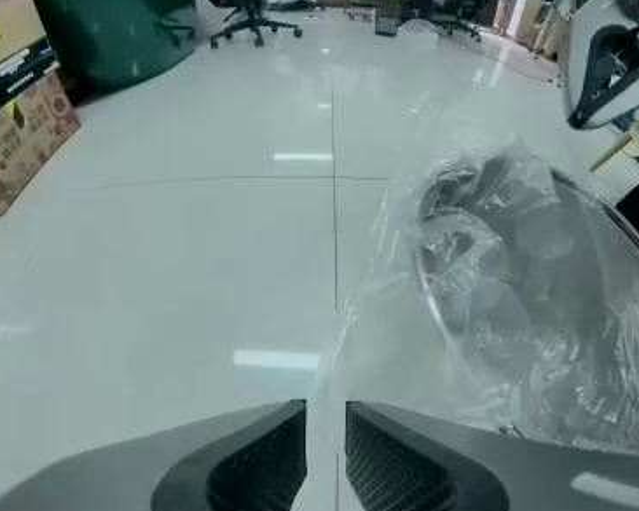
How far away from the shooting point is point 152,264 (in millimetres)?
485

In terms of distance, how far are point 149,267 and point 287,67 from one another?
127.6 centimetres

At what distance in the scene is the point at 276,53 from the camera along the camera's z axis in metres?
1.438

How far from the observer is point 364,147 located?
0.734 meters

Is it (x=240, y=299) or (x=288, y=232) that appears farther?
(x=288, y=232)

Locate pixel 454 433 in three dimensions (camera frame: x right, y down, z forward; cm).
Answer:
(4.3, 5.5, 6.6)

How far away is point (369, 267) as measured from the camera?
1.591ft

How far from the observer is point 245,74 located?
3.856 ft

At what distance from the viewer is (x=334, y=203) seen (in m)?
0.590

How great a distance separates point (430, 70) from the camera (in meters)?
1.320

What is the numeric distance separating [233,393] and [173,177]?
586mm

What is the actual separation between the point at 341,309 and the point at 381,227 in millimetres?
211

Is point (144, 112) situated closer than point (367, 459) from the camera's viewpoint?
No

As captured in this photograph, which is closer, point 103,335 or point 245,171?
point 103,335

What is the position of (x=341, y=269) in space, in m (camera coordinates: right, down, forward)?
(0.040, 0.025, 0.483)

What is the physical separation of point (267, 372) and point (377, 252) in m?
0.301

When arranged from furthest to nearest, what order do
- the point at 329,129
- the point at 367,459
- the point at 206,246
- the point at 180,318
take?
the point at 329,129
the point at 206,246
the point at 180,318
the point at 367,459

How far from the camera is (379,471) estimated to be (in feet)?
0.252

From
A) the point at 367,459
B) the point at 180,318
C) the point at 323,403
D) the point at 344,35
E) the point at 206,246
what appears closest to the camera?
the point at 367,459

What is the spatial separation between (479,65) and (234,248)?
7.528ft

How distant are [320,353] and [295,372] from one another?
48 mm

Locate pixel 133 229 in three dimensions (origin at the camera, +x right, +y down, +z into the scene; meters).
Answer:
(-0.433, -0.067, 0.543)

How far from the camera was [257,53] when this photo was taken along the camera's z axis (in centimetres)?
146.4
